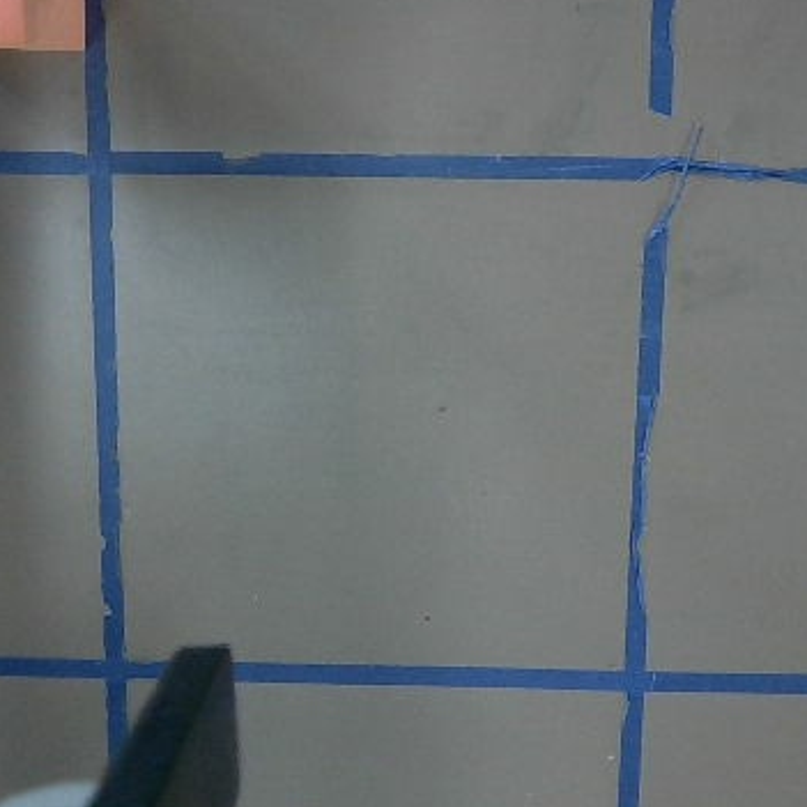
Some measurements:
<question>Approach-axis distance from fingertips to the orange block, please. Use a full sentence.</question>
<answer>Projected onto the approach axis, the distance from the fingertips to the orange block comes to 10.9 inches.</answer>
<question>Using the camera on the wrist, should the hand be nudged up or down to point right at the orange block? Use a full sentence.</question>
<answer>To line up on the orange block, the camera view shows the gripper should go up.</answer>
<question>Sideways, where's the orange block compared to the fingertips? Use a full sentence.</question>
<answer>Seen from the wrist camera, the orange block is offset from the fingertips by 7.8 inches to the left.</answer>
